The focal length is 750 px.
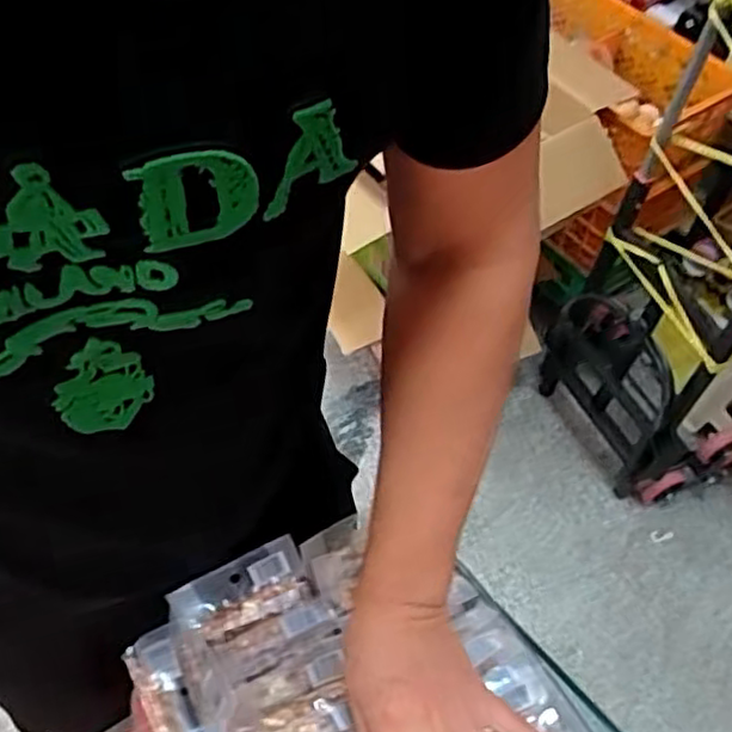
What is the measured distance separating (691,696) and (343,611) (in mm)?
1081

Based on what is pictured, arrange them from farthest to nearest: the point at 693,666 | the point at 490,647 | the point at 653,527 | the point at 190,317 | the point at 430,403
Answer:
the point at 653,527 → the point at 693,666 → the point at 490,647 → the point at 430,403 → the point at 190,317

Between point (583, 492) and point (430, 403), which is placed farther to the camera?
point (583, 492)

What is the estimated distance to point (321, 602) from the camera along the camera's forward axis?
54.4 cm

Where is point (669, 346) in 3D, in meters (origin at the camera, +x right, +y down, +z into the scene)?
(0.525, -0.027, 1.343)

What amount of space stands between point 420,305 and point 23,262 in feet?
0.791

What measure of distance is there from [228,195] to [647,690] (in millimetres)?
1393

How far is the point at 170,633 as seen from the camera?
507 mm

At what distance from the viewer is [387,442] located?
0.473 m

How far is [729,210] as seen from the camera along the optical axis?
6.111 ft

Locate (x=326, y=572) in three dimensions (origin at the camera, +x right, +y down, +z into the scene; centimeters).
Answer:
(-3.1, 15.7, 55.5)

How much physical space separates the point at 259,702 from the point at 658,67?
1662mm

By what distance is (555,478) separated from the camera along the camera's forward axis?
1.605m

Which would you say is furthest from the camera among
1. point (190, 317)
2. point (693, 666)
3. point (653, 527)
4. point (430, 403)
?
point (653, 527)

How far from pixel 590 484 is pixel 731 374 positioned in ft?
1.188

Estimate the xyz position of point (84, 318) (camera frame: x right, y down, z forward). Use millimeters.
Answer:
(-105, -17, 278)

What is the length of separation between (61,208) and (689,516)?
1.598 meters

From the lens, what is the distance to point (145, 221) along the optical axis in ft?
0.811

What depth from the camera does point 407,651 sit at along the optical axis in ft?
1.448

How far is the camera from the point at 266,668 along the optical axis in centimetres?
52.8

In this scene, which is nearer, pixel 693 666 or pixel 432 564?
pixel 432 564

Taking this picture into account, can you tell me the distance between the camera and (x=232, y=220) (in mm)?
264
